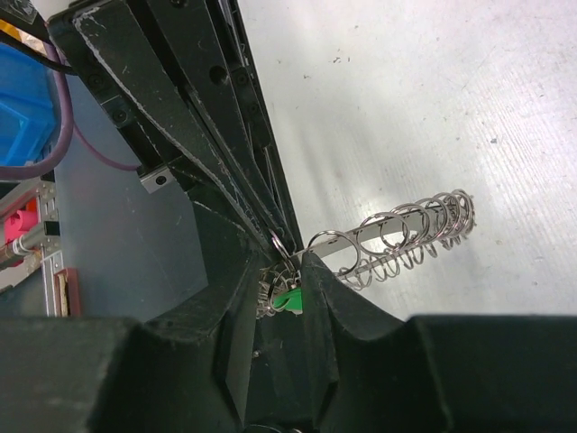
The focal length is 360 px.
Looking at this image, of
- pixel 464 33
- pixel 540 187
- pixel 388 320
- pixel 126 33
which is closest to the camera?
pixel 388 320

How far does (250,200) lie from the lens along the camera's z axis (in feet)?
0.49

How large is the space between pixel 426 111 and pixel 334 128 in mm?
103

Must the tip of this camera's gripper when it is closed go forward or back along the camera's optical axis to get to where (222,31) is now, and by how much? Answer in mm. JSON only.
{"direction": "forward", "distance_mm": 22}

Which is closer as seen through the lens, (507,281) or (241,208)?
(241,208)

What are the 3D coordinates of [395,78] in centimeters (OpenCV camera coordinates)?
(11.8, -14.7, 38.2)

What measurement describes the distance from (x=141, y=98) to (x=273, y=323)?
34.4cm

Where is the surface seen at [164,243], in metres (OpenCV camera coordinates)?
(-0.189, 0.043, 0.549)

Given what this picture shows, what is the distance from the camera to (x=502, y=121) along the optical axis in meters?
0.33

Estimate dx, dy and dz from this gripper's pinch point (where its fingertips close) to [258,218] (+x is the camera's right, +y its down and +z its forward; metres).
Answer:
(-0.009, -0.017, 0.001)

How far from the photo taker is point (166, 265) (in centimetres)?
54.2

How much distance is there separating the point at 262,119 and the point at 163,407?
0.18 m

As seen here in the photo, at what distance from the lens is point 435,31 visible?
364 millimetres

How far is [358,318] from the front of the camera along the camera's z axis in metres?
0.08

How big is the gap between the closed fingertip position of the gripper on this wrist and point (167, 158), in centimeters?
8.3

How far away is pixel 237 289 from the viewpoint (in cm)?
10.0

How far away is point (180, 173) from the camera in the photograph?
19.0 centimetres

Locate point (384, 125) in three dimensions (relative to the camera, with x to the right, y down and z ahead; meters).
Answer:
(0.106, -0.097, 0.384)

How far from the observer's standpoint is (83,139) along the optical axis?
2.228 ft

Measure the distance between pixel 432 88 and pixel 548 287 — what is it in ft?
0.70

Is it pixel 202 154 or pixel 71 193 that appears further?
pixel 71 193

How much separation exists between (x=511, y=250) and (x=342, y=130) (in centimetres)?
21.1

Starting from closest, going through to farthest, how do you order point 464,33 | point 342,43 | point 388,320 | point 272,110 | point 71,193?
1. point 388,320
2. point 464,33
3. point 342,43
4. point 272,110
5. point 71,193

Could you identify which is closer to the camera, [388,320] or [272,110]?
[388,320]

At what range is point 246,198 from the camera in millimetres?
150

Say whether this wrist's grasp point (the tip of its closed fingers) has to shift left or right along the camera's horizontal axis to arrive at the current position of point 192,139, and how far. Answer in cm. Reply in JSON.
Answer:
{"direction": "left", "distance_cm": 3.7}

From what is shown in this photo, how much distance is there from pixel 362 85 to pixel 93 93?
12.37 inches
